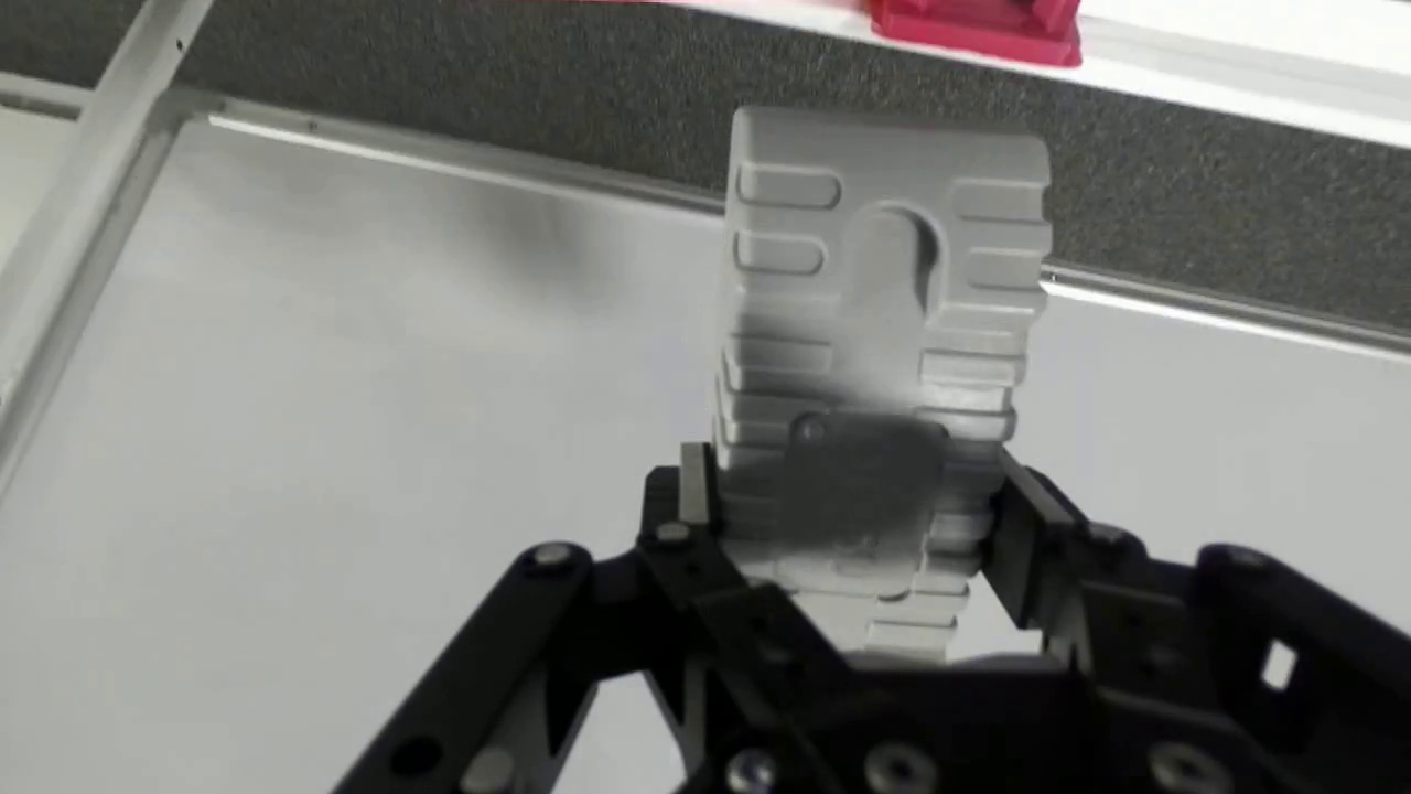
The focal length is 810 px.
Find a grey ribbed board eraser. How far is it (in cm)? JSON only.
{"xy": [889, 235], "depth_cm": 13.6}
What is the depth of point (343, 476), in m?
0.495
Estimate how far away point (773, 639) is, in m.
0.096
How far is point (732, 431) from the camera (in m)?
0.147
